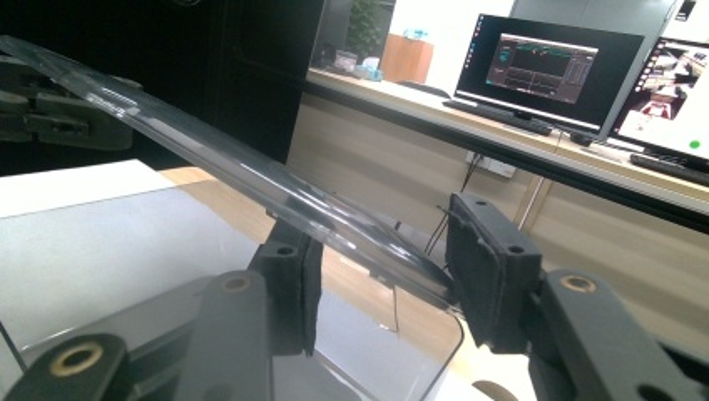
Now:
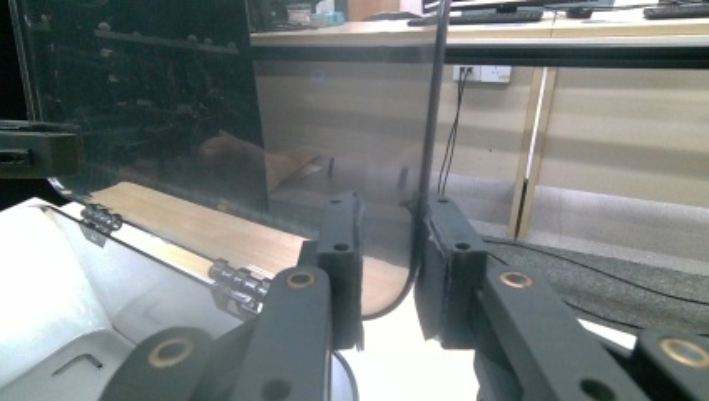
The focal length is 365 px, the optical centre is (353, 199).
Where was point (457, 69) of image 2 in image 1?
[471, 154]
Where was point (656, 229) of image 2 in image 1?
hidden
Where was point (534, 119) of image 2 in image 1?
[523, 214]
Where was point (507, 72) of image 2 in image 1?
[512, 170]
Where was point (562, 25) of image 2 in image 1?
[566, 146]
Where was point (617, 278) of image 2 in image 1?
hidden
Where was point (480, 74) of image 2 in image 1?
[489, 163]
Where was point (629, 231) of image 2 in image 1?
hidden
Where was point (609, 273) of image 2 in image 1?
hidden
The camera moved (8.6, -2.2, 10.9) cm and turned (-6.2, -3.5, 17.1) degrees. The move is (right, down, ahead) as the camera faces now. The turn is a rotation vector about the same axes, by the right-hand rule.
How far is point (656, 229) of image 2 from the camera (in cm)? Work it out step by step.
Same point in image 1: hidden, so can't triangulate
Depth ≈ 133.5 cm
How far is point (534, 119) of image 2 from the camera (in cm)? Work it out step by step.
Same point in image 1: (523, 214)
Lens distortion: small
Corrected for the turn = (523, 214) rotated by (6.2, 3.5, -17.1) degrees = (543, 119)
Shift in x = 543 − 534 = 9 px, too small to triangulate
Depth ≈ 112.9 cm
